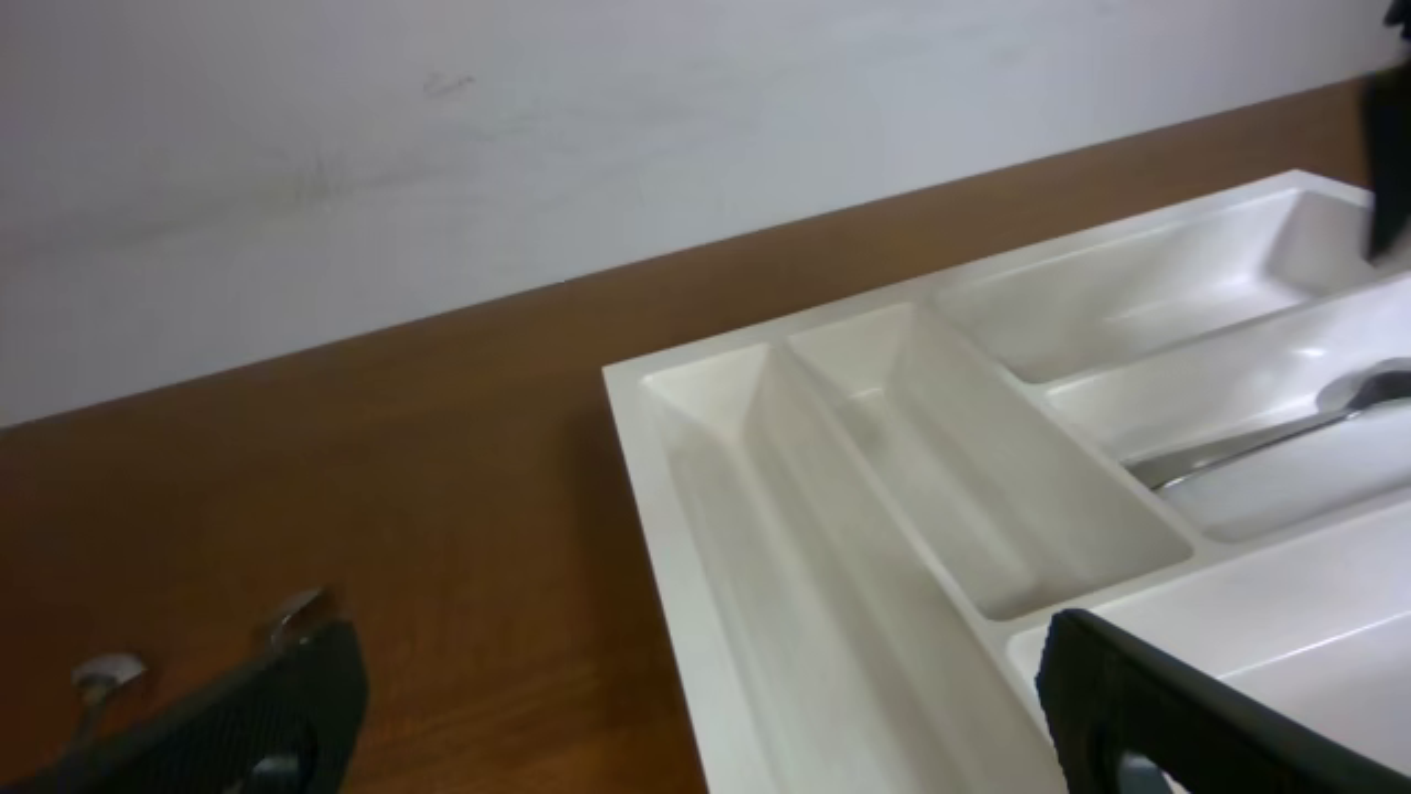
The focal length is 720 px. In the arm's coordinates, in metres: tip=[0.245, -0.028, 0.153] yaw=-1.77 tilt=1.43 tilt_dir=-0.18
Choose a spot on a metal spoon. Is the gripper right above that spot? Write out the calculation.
Metal spoon: pixel (1213, 459)
Going straight down, the gripper lands: below the picture
Gap right in the picture ≈ 0.201 m
Gap up in the picture ≈ 0.185 m
Picture right, in the arm's axes = (cos(yaw), sin(yaw)) = (cos(-1.77), sin(-1.77)) = (-0.198, -0.980)
Picture up, in the arm's axes = (-sin(yaw), cos(yaw)) = (0.980, -0.198)
Move = gap right × picture right + gap up × picture up = 0.201 × (-0.198, -0.980) + 0.185 × (0.980, -0.198) = (0.142, -0.234) m
New position = tip + move = (0.245, -0.028) + (0.142, -0.234) = (0.387, -0.262) m
Length of the move = √(0.142² + (-0.234)²) = 0.274 m
Lined up (within 0.02 m)? 0.274 ≥ 0.02, so no
